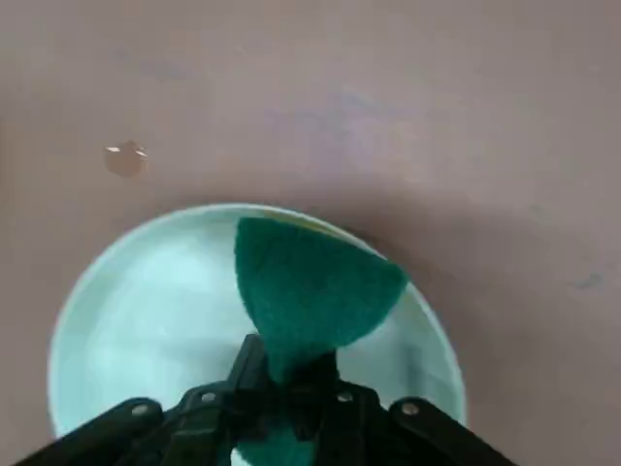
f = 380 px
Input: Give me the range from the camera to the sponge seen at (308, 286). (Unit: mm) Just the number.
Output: 134
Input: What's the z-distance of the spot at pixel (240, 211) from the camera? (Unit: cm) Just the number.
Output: 15.3
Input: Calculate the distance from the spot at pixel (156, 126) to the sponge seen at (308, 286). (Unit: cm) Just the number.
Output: 10.1
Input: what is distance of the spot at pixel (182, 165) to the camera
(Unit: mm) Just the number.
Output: 168
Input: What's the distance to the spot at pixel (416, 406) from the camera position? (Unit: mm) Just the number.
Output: 97
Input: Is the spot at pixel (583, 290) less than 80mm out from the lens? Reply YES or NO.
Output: NO
